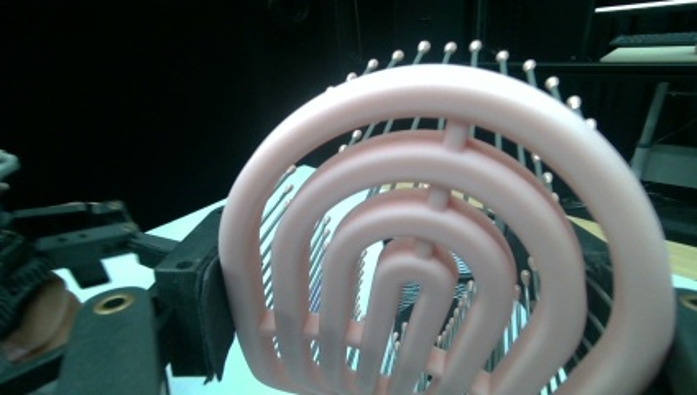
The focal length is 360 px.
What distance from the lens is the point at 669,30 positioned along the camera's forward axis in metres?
1.176

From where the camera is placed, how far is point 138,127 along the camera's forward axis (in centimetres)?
106.3

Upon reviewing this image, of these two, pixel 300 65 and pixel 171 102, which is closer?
pixel 171 102

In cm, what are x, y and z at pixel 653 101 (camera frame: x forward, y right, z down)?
(124.2, 107.0, -33.6)

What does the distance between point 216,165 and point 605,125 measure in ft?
4.980

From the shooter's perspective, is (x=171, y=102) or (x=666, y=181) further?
(x=666, y=181)

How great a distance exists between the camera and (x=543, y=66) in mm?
948

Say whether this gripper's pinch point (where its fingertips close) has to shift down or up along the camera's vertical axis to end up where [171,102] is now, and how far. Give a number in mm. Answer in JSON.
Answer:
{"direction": "up", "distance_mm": 301}

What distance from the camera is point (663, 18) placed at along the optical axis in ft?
3.865

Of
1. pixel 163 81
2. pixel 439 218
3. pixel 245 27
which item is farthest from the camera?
pixel 245 27

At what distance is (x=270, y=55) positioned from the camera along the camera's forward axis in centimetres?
130.6

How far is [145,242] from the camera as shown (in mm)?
222

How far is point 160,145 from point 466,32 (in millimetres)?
1258

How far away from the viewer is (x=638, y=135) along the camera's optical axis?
1343 millimetres

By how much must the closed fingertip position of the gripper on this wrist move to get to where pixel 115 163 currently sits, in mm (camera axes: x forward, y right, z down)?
(931, -690, -105)

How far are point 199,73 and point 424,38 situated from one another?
86.0cm

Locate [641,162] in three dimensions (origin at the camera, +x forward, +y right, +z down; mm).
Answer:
(1332, 1105, -132)

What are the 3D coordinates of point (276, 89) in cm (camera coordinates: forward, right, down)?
(136.1, -27.0, -41.0)

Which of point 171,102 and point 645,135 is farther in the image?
point 645,135

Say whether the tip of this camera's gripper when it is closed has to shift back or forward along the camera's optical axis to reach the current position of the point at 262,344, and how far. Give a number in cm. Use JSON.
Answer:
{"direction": "back", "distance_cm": 2.9}

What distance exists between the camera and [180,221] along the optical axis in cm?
49.7

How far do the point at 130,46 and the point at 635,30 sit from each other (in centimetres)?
163.8

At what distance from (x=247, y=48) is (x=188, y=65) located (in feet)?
0.726

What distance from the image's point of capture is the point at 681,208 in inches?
60.84

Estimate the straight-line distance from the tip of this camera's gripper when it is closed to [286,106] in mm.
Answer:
1371

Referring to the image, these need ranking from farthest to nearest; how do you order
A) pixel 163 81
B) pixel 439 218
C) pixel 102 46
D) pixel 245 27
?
pixel 245 27 → pixel 163 81 → pixel 102 46 → pixel 439 218

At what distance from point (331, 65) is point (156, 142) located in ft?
2.297
